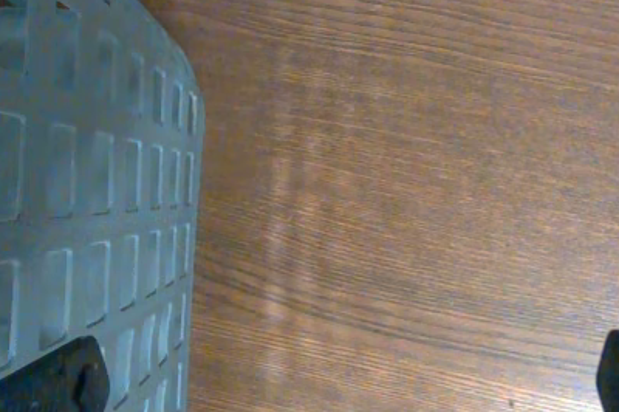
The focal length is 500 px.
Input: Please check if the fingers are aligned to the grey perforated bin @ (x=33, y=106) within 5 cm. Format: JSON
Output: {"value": false}
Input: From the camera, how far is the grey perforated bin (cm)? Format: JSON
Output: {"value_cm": 14.2}
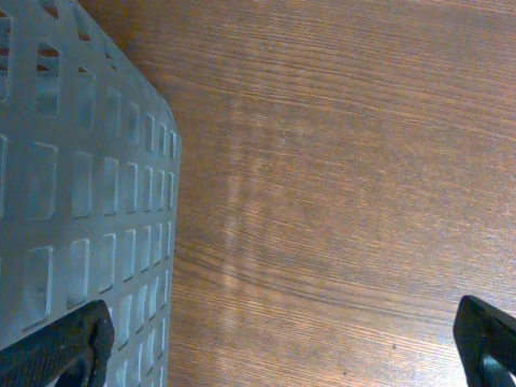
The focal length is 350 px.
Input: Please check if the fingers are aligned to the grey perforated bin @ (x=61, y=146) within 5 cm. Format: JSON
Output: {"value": false}
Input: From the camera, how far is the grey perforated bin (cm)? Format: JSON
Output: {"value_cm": 13.2}
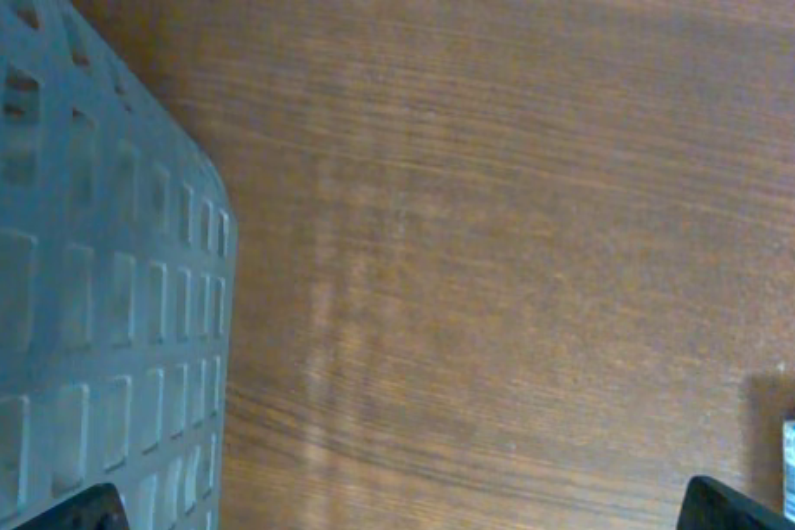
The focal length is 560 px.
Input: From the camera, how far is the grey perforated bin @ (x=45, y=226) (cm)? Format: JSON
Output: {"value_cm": 13.5}
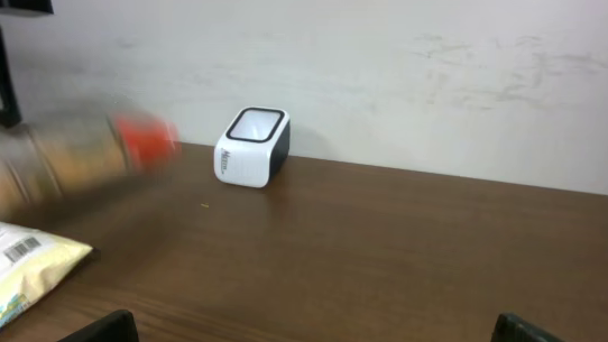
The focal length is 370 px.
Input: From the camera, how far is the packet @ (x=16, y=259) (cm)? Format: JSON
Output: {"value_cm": 31.5}
